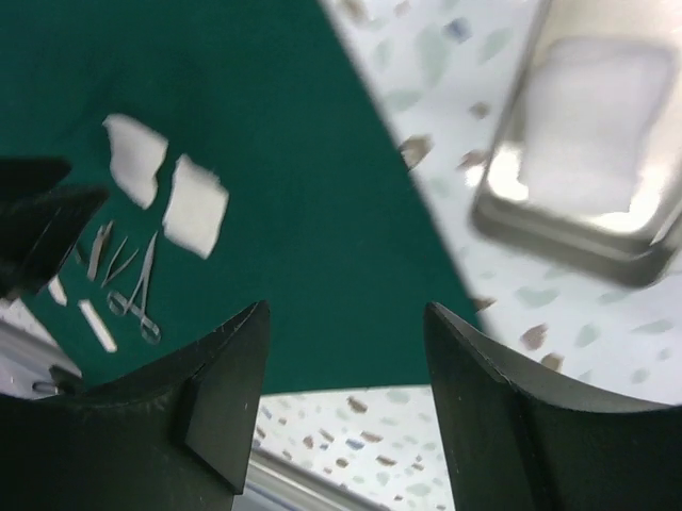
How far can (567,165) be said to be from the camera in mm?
196

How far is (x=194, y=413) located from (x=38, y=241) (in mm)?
256

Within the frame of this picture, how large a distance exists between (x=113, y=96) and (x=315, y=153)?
0.559 ft

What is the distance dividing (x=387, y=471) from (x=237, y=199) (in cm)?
28.5

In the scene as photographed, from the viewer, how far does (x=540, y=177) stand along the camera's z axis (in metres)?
0.20

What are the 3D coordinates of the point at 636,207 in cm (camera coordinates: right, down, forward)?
(13.5, -2.6, 19.5)

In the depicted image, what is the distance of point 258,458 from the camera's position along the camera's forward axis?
0.50 m

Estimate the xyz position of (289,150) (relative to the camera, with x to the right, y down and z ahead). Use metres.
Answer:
(-0.038, -0.070, 0.262)

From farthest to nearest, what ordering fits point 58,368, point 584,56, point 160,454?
point 58,368 → point 584,56 → point 160,454

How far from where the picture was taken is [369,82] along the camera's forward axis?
0.22 metres

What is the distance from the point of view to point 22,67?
333 millimetres

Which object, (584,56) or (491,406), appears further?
(584,56)

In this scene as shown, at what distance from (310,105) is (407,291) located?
0.13m

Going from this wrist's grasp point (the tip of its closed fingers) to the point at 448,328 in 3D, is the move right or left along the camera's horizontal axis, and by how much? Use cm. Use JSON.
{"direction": "right", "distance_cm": 2.9}

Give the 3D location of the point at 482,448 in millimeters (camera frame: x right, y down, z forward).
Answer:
(28, 39, 86)

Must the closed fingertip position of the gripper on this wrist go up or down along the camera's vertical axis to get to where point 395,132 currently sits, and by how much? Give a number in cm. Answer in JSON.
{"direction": "up", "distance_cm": 8.8}

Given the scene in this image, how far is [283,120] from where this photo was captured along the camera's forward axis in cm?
25.3

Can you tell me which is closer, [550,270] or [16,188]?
[550,270]

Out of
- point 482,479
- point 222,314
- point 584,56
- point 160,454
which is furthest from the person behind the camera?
point 222,314

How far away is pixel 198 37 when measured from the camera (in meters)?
0.25

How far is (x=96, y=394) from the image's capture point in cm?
7.0

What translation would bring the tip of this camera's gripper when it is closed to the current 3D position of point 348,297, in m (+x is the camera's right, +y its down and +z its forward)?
(0.001, 0.008, 0.153)

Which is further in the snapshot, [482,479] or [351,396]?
[351,396]

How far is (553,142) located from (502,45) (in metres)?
0.05

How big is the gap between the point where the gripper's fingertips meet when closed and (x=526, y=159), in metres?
0.12

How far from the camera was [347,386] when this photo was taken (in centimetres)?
35.4

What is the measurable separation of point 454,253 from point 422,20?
0.12 m
